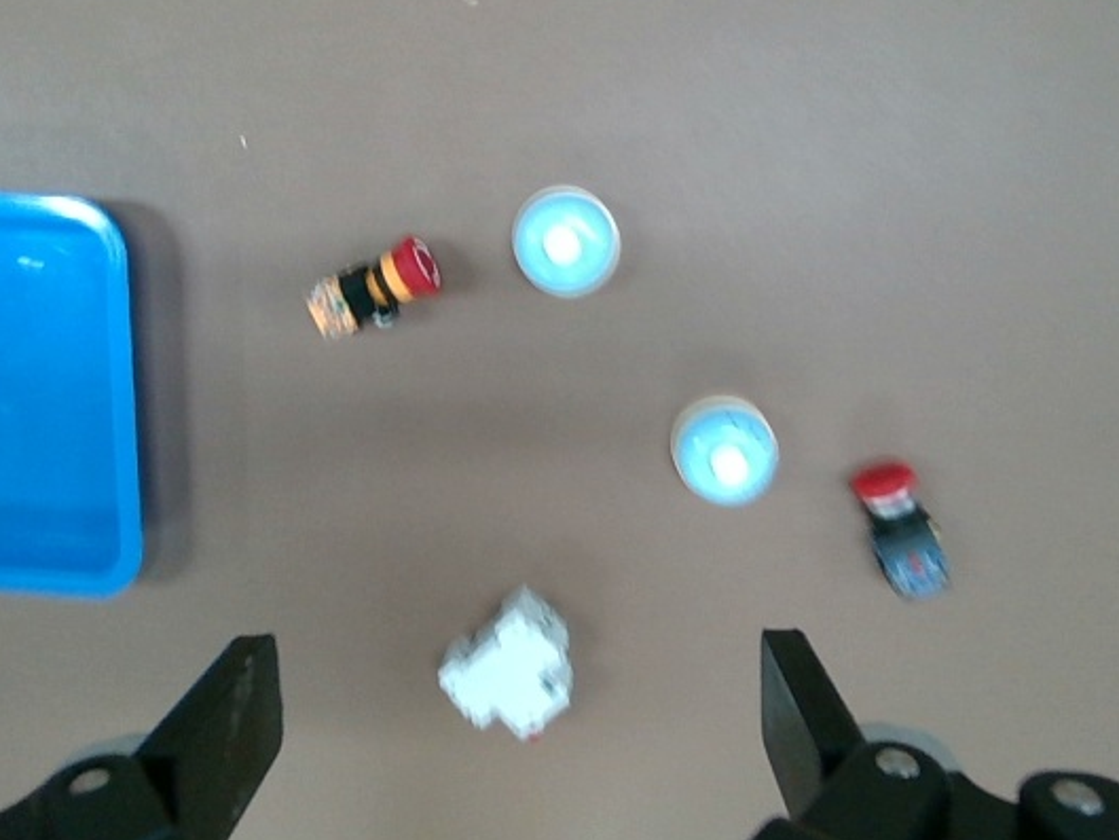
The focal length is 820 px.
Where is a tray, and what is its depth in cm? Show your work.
Pixel: (15, 487)
Opposite edges: (16, 195), (16, 589)
Size in the image = 589 - 195 = 394 px
Real size: about 26.2 cm
Distance from the camera = focal length * real size / size in the image = 820 * 26.2 / 394 = 54.5 cm
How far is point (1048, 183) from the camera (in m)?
0.477
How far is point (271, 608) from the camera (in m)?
0.566
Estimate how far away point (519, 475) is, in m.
0.535
